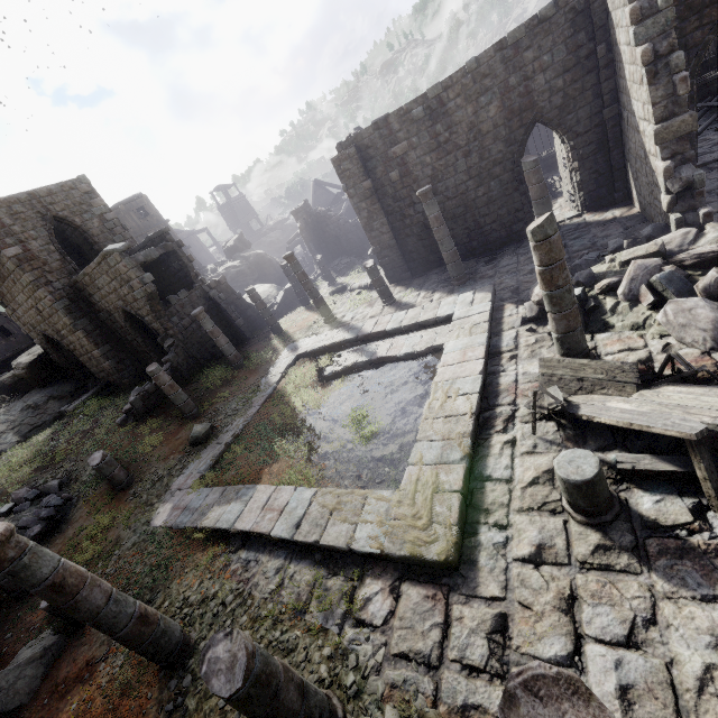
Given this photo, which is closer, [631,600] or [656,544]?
[631,600]

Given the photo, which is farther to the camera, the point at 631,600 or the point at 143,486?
the point at 143,486

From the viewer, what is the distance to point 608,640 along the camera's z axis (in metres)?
4.18

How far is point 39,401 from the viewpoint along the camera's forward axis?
2141 centimetres

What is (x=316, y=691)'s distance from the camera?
4.58 metres

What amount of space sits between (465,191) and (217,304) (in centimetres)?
1391

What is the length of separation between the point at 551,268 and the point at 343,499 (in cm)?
610

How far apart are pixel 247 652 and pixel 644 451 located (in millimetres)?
6221

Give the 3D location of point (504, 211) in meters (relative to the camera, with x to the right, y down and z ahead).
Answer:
(6.21, -6.31, 15.35)

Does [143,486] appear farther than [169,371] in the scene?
No

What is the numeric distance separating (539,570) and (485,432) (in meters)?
2.89

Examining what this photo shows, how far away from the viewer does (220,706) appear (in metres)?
5.46

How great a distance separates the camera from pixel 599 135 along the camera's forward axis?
12.8 meters

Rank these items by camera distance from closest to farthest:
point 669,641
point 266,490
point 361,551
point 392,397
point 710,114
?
1. point 669,641
2. point 361,551
3. point 266,490
4. point 392,397
5. point 710,114

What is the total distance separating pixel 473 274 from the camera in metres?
15.0

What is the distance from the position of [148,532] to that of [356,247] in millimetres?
24204

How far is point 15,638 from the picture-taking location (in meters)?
8.74

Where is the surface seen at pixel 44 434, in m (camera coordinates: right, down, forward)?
(-15.60, 3.75, 17.80)

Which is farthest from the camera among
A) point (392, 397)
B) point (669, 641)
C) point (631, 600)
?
point (392, 397)

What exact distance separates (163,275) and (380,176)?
1318 centimetres

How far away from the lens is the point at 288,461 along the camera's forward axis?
10.4m

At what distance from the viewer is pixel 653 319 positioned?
25.0 feet

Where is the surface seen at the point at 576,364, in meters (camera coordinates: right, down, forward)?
(4.29, 0.10, 7.10)
